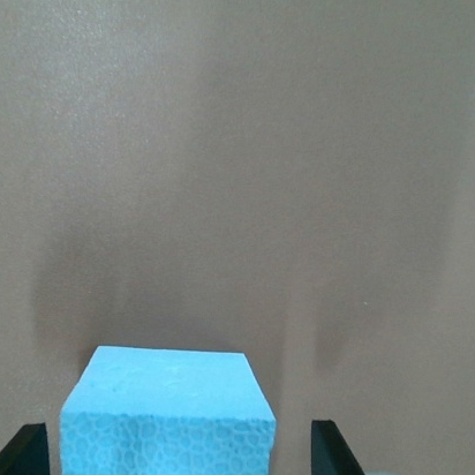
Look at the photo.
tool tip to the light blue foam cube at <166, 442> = 1.8 in
